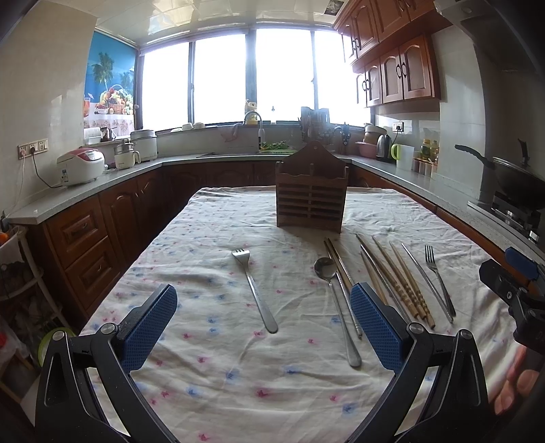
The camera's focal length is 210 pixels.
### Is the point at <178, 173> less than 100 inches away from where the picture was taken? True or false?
True.

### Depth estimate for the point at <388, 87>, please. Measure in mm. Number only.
1078

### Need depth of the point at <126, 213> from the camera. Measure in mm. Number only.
1054

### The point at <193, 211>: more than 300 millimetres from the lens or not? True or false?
True.

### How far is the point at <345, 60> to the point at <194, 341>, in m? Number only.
2.291

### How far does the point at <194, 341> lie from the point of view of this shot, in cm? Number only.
18.9

